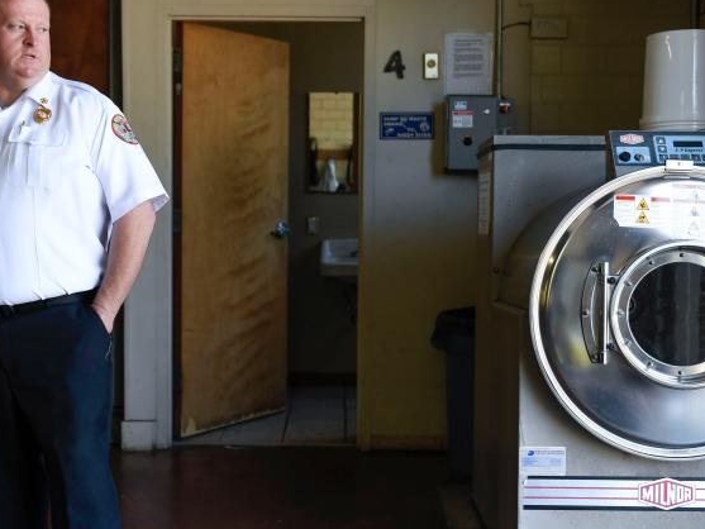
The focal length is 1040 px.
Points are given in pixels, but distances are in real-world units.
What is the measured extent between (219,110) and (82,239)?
2.89 metres

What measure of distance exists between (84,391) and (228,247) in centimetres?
300

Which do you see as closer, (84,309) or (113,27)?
(84,309)

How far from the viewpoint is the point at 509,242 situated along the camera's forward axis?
3.60m

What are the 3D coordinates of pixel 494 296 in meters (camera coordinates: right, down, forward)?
(0.50, 0.11, 3.67)

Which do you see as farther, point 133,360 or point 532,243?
point 133,360

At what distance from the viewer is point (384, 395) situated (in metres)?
5.24

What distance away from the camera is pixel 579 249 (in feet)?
9.99

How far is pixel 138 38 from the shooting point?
5071mm

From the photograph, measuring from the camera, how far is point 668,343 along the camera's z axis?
3062mm

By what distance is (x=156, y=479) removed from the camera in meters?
4.70

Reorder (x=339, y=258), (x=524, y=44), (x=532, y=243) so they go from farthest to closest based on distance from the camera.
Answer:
(x=339, y=258) > (x=524, y=44) > (x=532, y=243)

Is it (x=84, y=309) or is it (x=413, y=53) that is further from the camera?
(x=413, y=53)

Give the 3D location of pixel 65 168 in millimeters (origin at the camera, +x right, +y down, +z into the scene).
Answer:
(-752, -250, 2698)

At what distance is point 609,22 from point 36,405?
354cm

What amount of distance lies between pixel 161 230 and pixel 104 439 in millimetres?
2484

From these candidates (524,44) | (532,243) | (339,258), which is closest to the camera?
(532,243)

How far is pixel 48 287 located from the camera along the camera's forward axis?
2.68 metres

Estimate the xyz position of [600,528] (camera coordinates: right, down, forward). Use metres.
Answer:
(0.76, 0.81, 3.22)

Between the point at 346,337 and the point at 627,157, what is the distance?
4.00m

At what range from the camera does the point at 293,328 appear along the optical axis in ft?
22.9

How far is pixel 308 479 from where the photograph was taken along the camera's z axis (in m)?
4.76

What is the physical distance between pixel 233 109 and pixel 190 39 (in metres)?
0.51
